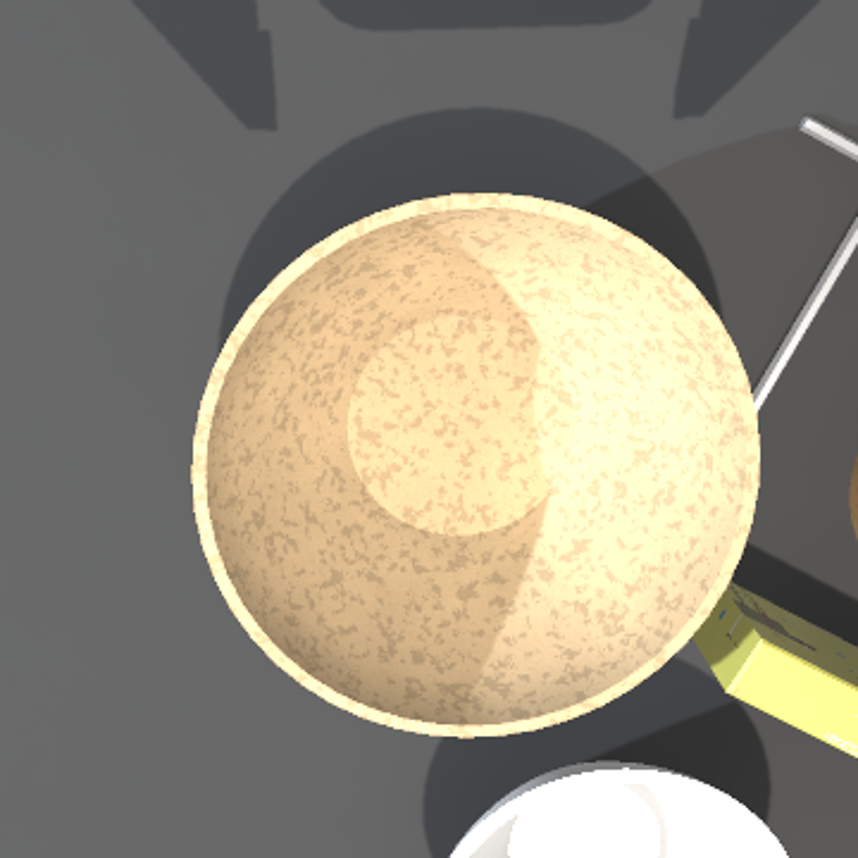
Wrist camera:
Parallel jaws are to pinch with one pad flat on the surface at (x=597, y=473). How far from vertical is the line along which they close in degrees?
about 48°

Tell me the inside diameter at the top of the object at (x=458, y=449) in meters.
about 0.124 metres

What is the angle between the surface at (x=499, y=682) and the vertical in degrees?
about 28°

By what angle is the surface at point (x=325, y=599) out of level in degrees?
about 56°

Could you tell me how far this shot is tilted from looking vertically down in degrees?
about 16°

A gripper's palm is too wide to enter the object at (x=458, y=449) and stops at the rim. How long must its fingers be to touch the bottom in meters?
about 0.047 metres

